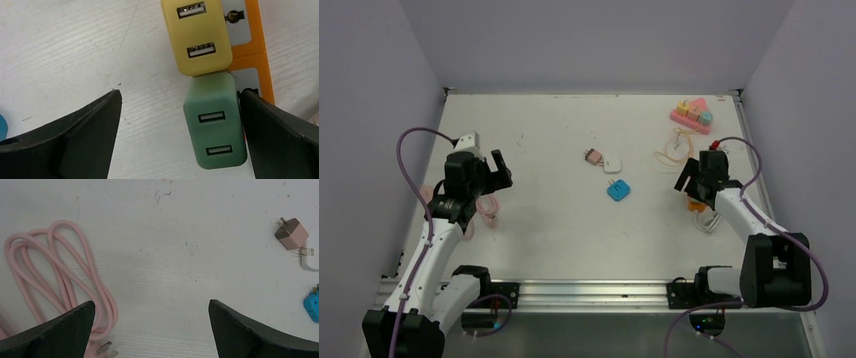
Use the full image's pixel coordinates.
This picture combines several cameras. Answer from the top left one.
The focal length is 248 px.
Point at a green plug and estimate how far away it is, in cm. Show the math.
Location: (215, 123)
Edge pixels: (187, 125), (240, 117)
Apparent size = √((240 - 187)² + (125 - 117)²) = 54 px
True size ≈ 2.4 cm
Distance = focal length · true size / apparent size = 248 · 2.4 / 54 = 11.0 cm
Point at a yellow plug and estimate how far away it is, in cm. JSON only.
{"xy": [196, 29], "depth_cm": 10.0}
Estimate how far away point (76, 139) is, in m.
0.089
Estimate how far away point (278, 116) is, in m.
0.098
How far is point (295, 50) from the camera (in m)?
0.175
